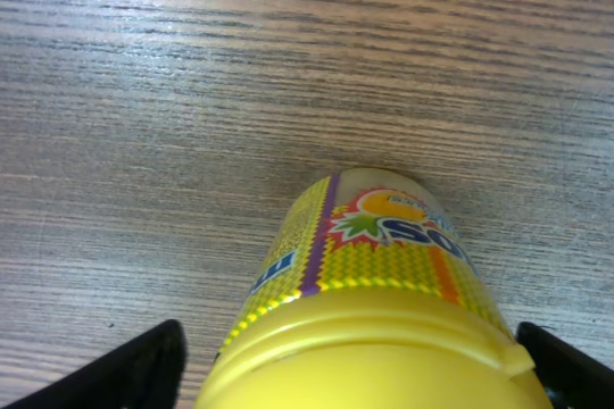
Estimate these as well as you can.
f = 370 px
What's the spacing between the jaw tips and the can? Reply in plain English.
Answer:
approx 4.0 centimetres
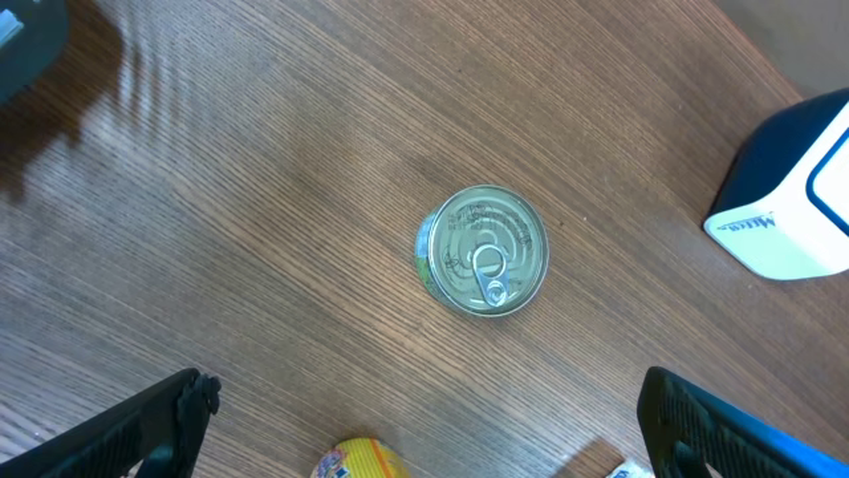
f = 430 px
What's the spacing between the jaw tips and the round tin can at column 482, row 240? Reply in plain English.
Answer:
approx 16.1 centimetres
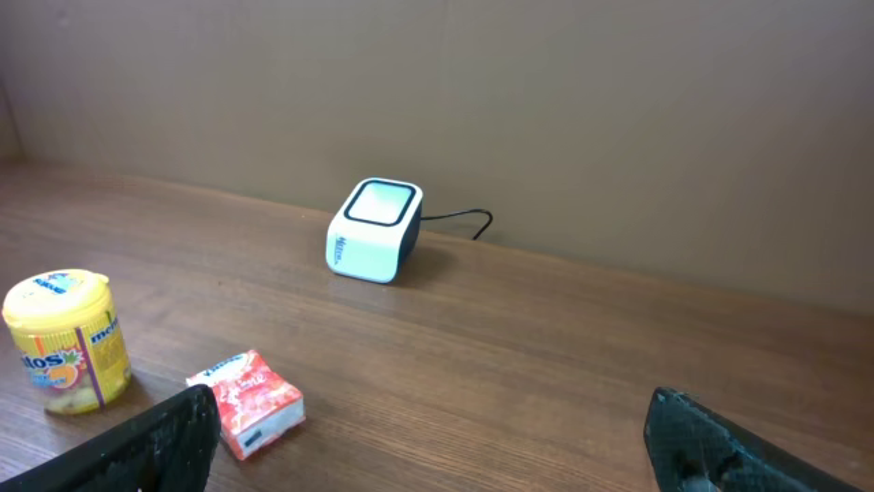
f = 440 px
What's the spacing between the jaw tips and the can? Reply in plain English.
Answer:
approx 31.4 centimetres
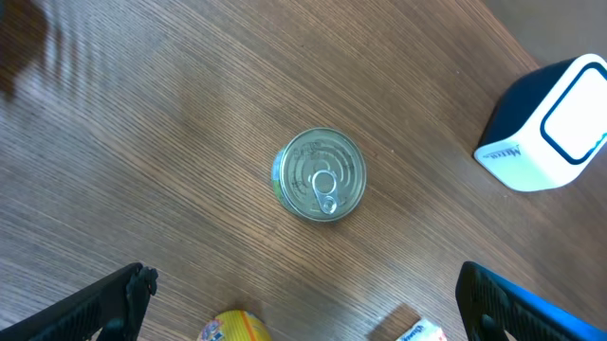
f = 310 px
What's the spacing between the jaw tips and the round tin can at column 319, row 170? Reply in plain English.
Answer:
approx 15.8 centimetres
